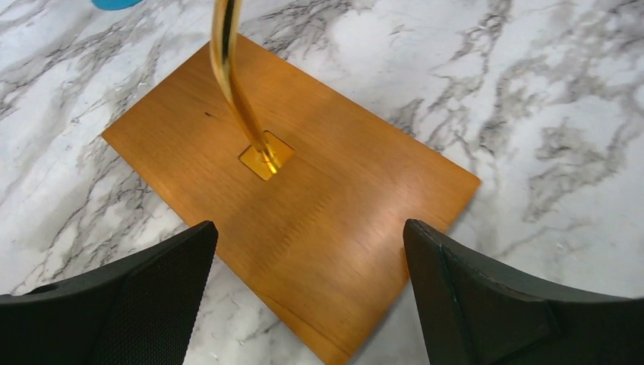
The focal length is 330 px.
Question: Which side would I find the marble on relative to my fingers, left or right?
Answer: right

Question: Along the approach direction, how far is the marble past the fingertips? In meters, please. No need to be exact. Number only.
Answer: 0.11

